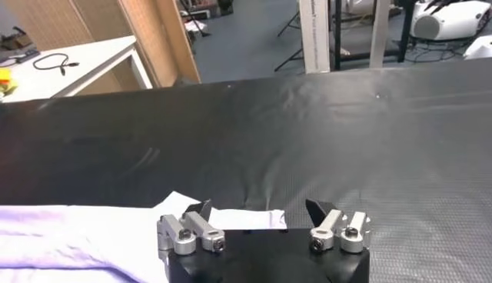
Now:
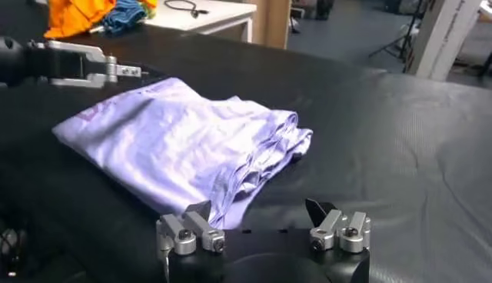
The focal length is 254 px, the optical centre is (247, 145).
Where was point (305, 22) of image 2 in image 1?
[213, 21]
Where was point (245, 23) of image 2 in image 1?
[130, 57]
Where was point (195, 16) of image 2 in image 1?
[63, 73]
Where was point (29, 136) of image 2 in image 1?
out of view
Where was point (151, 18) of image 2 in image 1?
[10, 93]
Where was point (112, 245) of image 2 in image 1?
out of view
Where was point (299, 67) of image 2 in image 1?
[156, 108]
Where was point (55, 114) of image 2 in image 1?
out of view
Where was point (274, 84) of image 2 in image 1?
[125, 143]
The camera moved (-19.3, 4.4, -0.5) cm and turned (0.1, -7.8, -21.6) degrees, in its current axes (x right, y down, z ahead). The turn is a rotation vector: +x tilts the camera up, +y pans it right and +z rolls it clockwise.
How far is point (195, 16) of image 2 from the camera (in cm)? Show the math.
Match in image 1: (63, 73)
Lens distortion: small
With the camera's turn undone = (63, 73) rotated by (-0.1, 7.8, 21.6) degrees = (146, 27)
Disparity in x = 146 - 195 = -49 px
Pixels from centre = 146 - 247 = -101 px
Depth = (focal length · move right - pixels from centre · move ahead) / disparity = (254 · (-19.3) - (-101) · (-0.5)) / (-49) = (-4902.2 - 50.5) / (-49) = -4952.7 / (-49) = 101.1 cm
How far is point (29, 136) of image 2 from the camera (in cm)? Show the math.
Match in image 1: out of view, so can't triangulate
Estimated depth ≈ 34.9 cm
